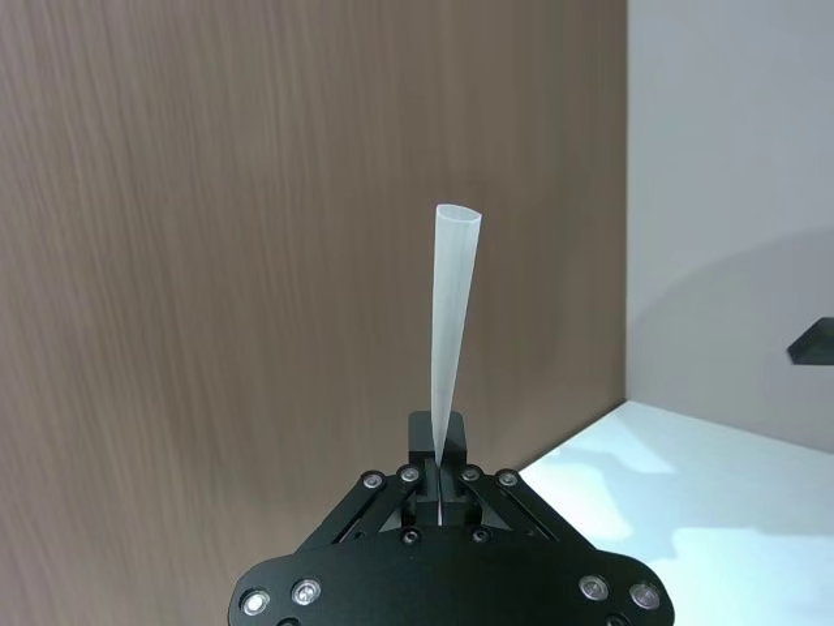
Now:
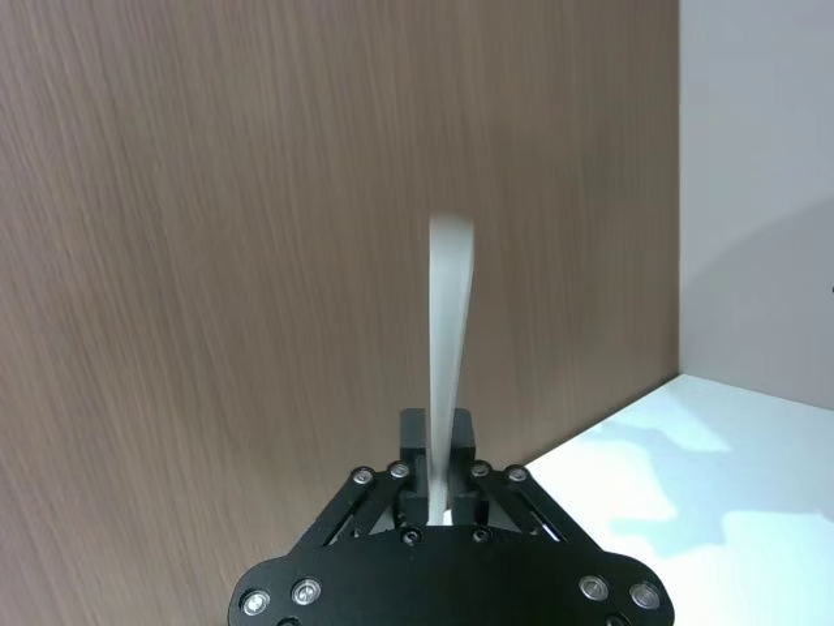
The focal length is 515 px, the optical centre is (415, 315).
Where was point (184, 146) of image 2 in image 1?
[192, 189]
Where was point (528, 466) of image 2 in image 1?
hidden
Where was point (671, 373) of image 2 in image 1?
[619, 400]
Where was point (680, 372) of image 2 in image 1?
[627, 399]
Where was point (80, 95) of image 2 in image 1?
[96, 139]
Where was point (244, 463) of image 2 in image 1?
[235, 495]
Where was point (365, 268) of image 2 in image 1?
[354, 304]
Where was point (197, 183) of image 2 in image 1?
[202, 223]
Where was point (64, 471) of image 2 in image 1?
[59, 509]
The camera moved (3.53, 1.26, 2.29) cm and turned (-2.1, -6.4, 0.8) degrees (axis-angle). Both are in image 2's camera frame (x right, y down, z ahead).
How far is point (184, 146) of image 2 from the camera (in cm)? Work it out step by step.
Match in image 1: (192, 189)
Lens distortion: small
Corrected for the turn = (192, 189) rotated by (2.1, 6.4, -0.8) degrees = (254, 177)
Parallax in x = 254 − 184 = 70 px
Pixels from centre = 254 − 415 = -161 px
Depth = (focal length × move right − pixels from centre × move ahead) / parallax = (515 × 3.53 − (-161) × 2.29) / 70 = (1817.95 − (-368.69)) / 70 = 2186.64 / 70 = 31.2 cm
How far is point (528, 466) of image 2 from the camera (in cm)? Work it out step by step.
Match in image 1: hidden, so can't triangulate
Depth ≈ 52.2 cm
